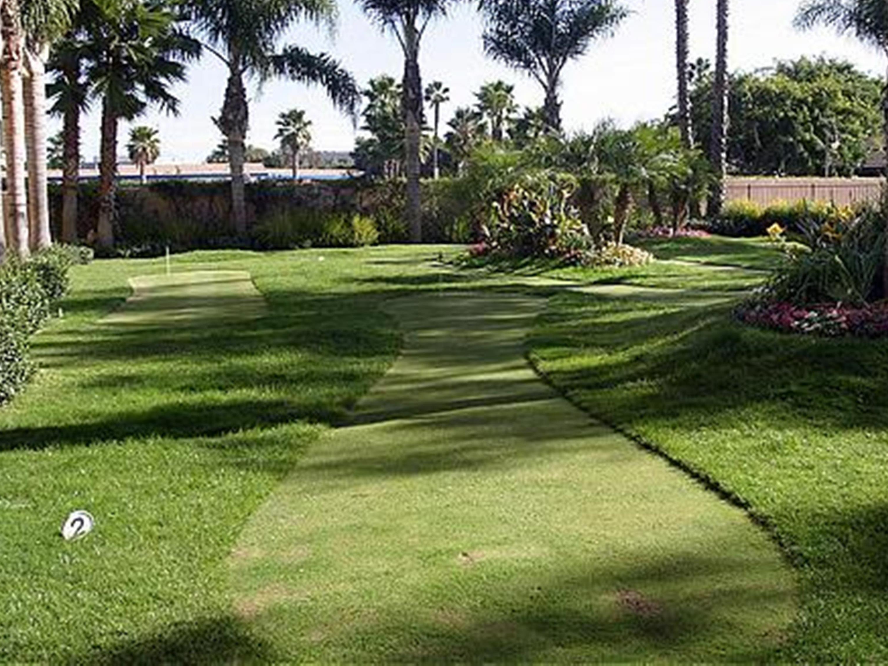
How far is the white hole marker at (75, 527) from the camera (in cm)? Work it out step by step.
Edges: (61, 525), (94, 525)
Actual size parallel to the image plane ≈ 16.4 cm
Size in pixels = 94 − 61 = 33 px
Focal length ≈ 1040 px
Depth = focal length × actual size / size in pixels = 1040 × 16.4 / 33 = 516.8 cm
